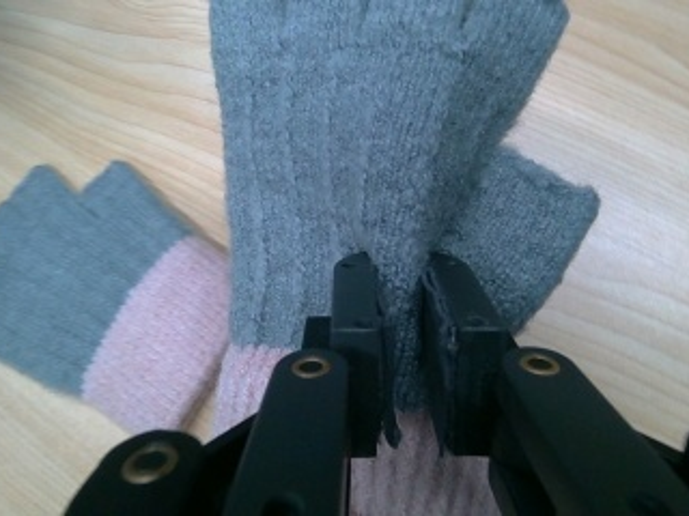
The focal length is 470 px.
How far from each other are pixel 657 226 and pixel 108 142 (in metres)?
0.267

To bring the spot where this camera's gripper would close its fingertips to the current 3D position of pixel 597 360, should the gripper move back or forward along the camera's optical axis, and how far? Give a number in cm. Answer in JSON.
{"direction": "forward", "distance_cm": 7.5}

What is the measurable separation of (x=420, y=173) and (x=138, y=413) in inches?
6.47

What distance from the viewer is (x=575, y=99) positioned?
0.212m

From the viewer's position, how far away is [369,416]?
7.5 centimetres

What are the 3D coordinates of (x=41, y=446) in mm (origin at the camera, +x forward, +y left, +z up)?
(216, 138, -86)

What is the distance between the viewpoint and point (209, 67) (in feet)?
0.816

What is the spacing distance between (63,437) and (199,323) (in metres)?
0.088

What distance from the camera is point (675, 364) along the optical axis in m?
0.182

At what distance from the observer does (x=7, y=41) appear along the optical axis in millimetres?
275

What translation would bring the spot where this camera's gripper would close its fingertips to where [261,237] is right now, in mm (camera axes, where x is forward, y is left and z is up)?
(1, 32, 11)

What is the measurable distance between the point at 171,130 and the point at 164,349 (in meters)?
0.115

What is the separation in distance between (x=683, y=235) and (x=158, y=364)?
22.7cm

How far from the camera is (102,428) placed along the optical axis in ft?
0.700

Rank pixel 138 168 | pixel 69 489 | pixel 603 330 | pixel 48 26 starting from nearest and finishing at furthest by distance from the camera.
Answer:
pixel 603 330 → pixel 69 489 → pixel 138 168 → pixel 48 26

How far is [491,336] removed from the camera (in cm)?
7.2

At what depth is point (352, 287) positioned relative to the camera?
8.7 cm

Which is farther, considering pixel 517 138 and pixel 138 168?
pixel 138 168

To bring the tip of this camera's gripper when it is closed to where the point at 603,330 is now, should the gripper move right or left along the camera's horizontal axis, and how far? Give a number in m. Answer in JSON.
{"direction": "right", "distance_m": 0.094}

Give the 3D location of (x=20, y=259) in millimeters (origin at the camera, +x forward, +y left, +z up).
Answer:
(230, 157, 0)

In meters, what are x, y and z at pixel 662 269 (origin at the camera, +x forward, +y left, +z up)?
(0.190, -0.132, -0.005)

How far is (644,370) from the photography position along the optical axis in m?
0.183

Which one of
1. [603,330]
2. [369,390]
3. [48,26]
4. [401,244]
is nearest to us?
[369,390]

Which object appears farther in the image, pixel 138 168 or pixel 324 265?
pixel 138 168

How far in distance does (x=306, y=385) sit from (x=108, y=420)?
189 mm

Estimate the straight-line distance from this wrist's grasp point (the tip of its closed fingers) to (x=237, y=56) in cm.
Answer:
6.7

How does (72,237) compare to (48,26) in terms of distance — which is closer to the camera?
(72,237)
